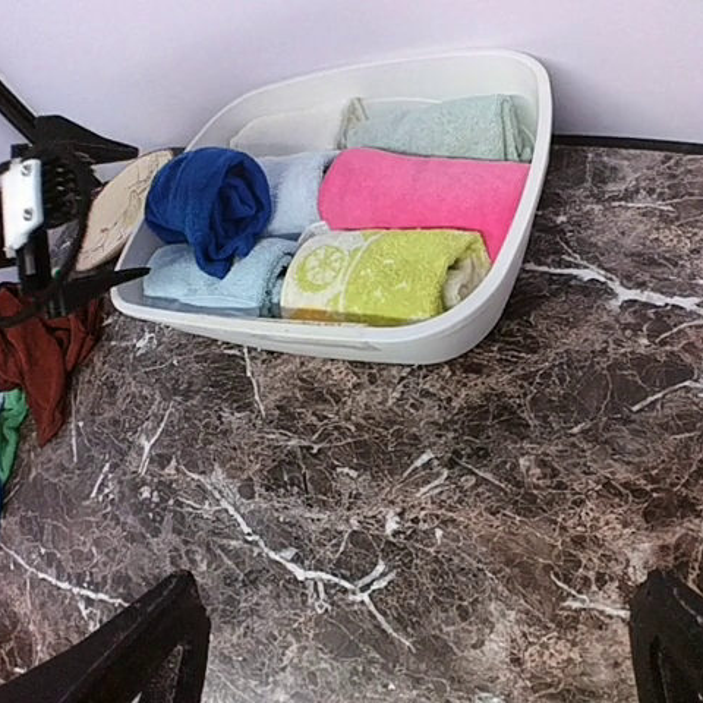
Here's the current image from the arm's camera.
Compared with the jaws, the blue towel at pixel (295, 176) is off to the left.
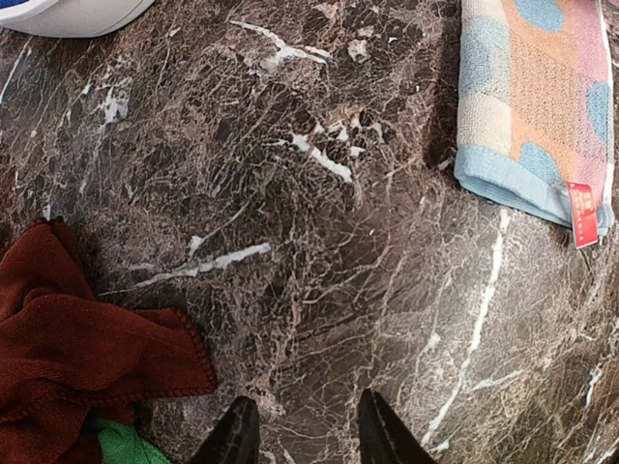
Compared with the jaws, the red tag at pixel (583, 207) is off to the right.
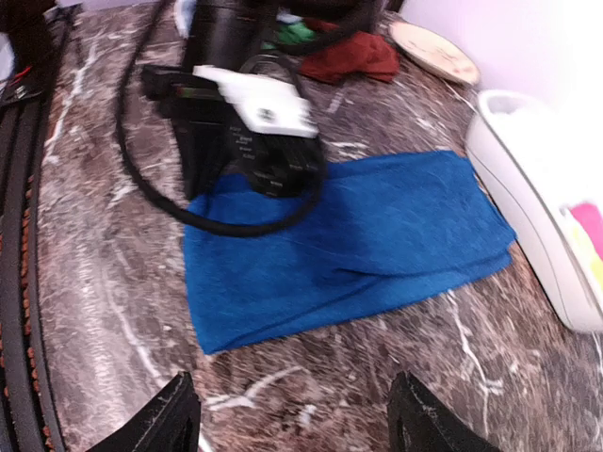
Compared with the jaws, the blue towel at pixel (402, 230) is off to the right.
